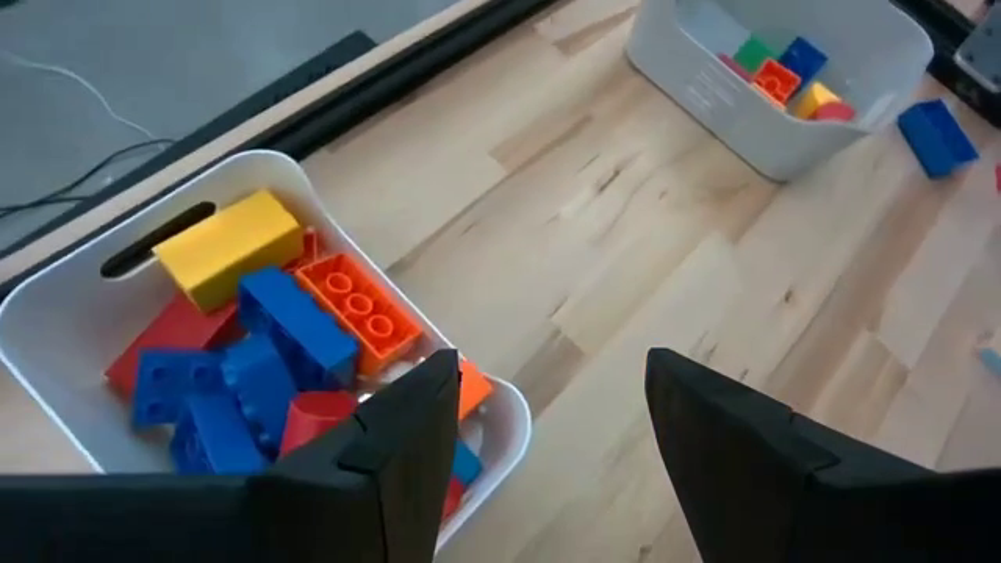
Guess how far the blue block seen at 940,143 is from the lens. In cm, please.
I'd estimate 43.3 centimetres.
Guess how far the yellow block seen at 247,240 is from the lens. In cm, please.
I'd estimate 24.8 centimetres.
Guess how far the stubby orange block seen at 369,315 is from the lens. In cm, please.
I'd estimate 26.2 centimetres.
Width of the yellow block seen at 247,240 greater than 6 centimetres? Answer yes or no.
No.
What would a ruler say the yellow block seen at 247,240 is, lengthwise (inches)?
Around 2.4 inches long.
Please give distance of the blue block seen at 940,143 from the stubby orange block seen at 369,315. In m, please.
Estimated: 0.499 metres.
